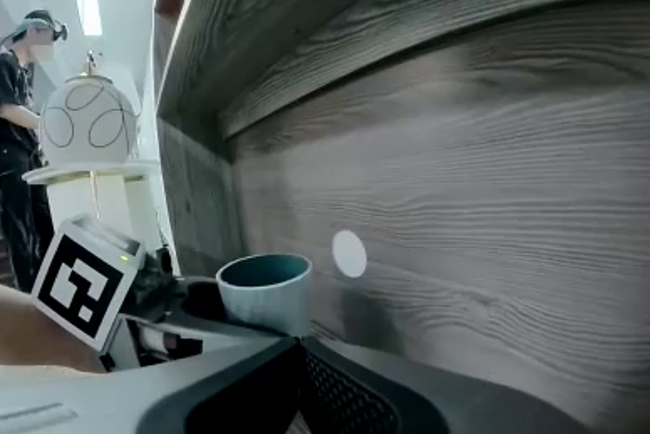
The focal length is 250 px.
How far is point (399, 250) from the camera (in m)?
0.202
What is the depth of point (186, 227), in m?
0.443
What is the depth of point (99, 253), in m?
0.139
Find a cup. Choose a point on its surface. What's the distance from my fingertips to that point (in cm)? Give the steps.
Where the fingertips would meet: pixel (288, 339), depth ≈ 10.7 cm
Cup: pixel (263, 287), depth ≈ 17.6 cm
Ahead = object depth − fingertip depth = 17.6 − 10.7 = 6.9 cm
Right of the fingertips ≈ -2.2 cm
Down from the fingertips ≈ -0.5 cm
Straight-line distance = √(ahead² + right² + down²) = √(6.9² + (-2.2)² + (-0.5)²) = 7.3 cm
